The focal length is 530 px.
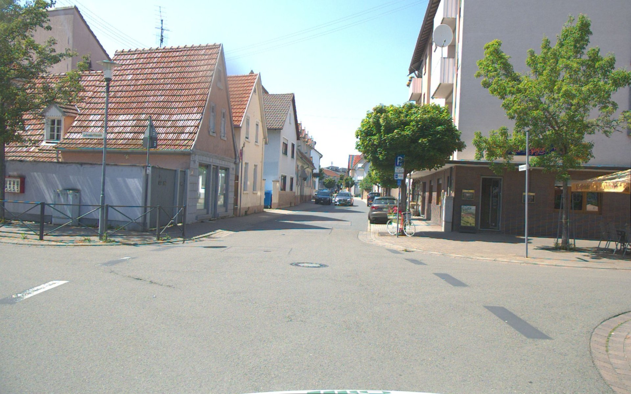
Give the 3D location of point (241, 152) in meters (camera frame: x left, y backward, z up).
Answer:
(4.13, -27.64, 2.06)

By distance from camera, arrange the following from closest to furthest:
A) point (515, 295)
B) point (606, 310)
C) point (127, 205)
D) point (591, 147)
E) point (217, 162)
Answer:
point (606, 310) < point (515, 295) < point (127, 205) < point (591, 147) < point (217, 162)

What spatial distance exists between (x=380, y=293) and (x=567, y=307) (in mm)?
2662

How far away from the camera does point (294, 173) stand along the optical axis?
159ft

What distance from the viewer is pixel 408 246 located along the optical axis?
1731cm

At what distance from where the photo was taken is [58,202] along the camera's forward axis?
16964mm

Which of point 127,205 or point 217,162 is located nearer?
point 127,205

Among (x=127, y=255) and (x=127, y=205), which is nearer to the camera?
(x=127, y=255)

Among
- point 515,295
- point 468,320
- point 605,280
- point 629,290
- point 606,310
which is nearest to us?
point 468,320

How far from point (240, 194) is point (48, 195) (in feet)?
37.9

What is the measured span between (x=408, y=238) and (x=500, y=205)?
5351 mm

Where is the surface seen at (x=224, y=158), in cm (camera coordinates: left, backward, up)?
(457, -2520, 159)

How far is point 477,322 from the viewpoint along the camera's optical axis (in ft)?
21.0

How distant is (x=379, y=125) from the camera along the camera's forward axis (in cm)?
2046

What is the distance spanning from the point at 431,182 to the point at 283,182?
14.3 metres

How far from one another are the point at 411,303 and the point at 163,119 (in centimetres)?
1744

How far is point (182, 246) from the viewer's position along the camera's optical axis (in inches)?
563

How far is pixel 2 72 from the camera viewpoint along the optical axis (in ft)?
51.7

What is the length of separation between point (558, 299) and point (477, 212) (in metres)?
14.9

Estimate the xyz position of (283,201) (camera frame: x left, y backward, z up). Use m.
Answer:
(2.99, -42.89, -0.59)

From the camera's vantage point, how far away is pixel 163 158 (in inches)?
834

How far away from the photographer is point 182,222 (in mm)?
20405

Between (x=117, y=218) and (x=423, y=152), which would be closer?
(x=117, y=218)
